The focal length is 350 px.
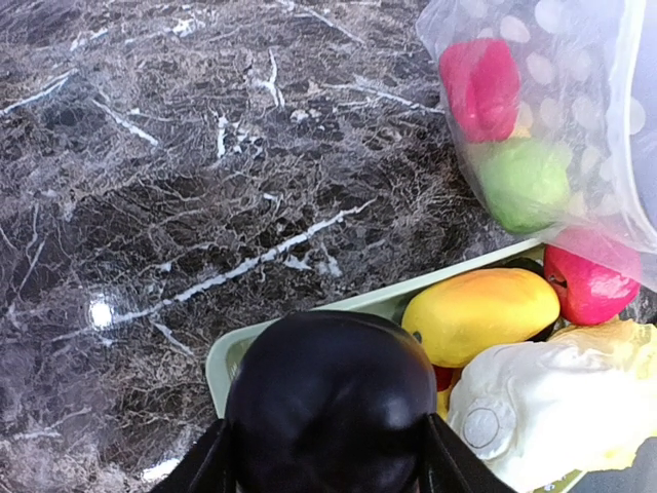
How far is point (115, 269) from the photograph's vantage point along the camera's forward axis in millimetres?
227

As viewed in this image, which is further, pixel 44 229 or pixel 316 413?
pixel 44 229

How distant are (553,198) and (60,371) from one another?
37.6 cm

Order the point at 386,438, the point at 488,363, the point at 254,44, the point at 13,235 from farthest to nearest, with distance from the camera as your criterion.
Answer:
the point at 254,44, the point at 13,235, the point at 488,363, the point at 386,438

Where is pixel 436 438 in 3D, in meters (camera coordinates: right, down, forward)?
(0.029, 0.046, 0.074)

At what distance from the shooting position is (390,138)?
0.312m

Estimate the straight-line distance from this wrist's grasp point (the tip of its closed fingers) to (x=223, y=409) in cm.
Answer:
7.7

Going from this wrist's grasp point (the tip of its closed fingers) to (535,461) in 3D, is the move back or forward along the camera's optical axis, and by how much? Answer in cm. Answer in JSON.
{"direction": "forward", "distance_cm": 1.9}

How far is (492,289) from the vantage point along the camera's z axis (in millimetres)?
183

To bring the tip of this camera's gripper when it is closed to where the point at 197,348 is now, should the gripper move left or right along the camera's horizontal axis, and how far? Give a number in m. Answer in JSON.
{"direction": "left", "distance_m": 0.088}

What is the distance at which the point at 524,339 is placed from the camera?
179 millimetres

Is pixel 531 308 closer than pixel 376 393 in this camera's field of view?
No

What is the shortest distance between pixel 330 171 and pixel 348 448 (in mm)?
238

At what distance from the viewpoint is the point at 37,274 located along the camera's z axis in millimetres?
209

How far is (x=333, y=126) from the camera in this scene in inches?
11.78

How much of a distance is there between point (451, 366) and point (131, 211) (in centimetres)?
24.4

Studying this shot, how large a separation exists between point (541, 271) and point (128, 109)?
35.3 cm

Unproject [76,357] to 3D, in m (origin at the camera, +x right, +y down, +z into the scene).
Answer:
(-0.176, 0.079, 0.204)

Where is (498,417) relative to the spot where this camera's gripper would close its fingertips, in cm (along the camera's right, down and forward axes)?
(7.4, 1.9, 3.3)

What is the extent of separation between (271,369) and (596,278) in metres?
0.215

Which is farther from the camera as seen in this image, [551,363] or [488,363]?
[488,363]

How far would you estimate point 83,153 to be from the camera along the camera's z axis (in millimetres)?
238

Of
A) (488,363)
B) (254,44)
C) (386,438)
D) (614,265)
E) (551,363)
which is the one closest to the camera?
(386,438)

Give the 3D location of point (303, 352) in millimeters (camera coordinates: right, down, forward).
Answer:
(-4, 27, 89)

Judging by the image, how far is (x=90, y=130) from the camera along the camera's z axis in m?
0.244

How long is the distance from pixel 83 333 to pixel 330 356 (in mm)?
214

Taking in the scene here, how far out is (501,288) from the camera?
183mm
